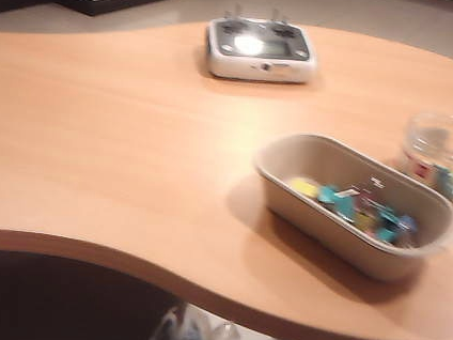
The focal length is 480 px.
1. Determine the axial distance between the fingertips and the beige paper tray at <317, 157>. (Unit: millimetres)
382 mm or so.
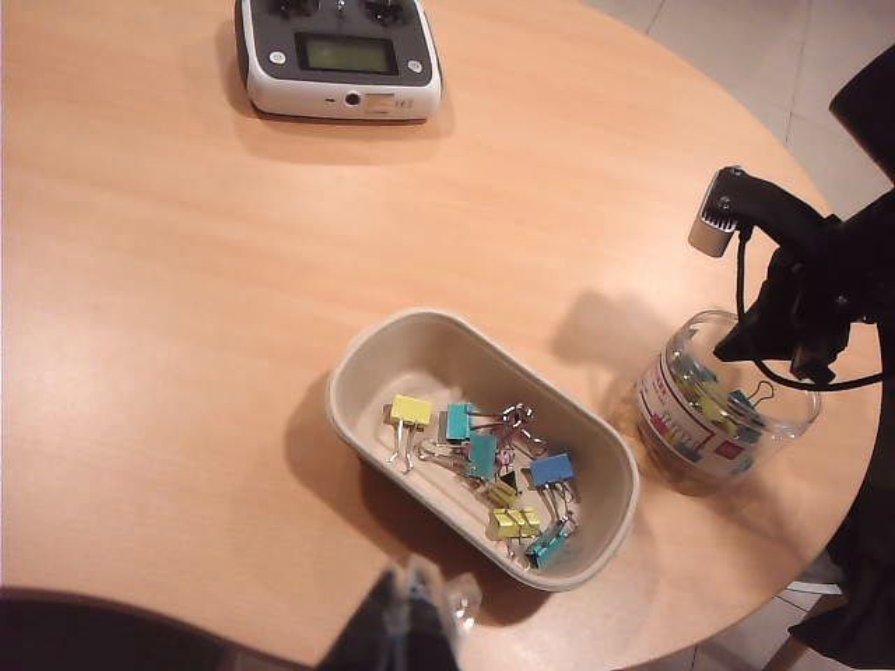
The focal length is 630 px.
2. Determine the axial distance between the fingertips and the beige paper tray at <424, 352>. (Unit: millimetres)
298 mm or so.
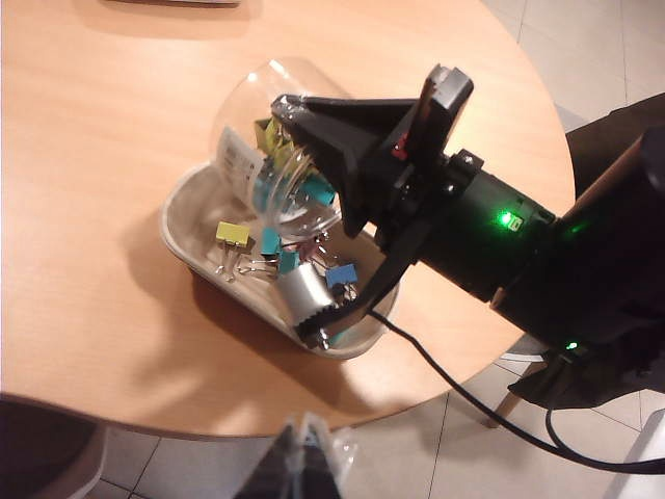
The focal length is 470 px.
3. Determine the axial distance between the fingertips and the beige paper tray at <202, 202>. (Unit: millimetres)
282 mm or so.
